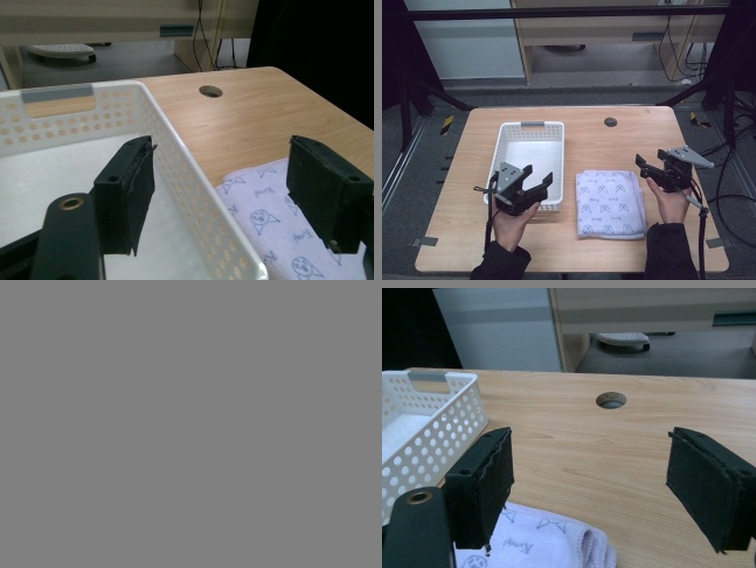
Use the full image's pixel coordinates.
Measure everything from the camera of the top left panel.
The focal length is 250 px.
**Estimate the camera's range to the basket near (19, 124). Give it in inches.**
12.2 inches

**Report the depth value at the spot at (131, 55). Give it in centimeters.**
198.4 centimeters

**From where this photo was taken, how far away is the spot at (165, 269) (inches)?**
9.5 inches

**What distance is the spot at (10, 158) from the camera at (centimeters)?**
32.5 centimeters

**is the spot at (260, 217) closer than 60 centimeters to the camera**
yes

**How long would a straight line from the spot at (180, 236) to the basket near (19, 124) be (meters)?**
0.233 meters

